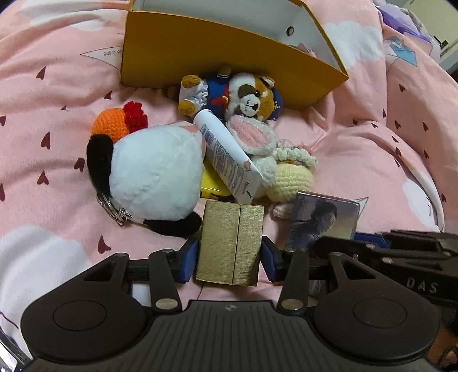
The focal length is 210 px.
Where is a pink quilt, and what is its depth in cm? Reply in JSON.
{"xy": [382, 137], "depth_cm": 23.4}
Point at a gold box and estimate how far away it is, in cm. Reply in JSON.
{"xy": [231, 234], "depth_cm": 14.5}
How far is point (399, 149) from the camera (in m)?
0.223
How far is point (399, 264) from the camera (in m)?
0.084
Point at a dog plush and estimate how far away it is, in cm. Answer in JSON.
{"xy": [247, 94], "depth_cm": 22.2}
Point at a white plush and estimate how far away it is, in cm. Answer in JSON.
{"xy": [156, 163], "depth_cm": 14.4}
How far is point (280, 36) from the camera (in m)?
0.363
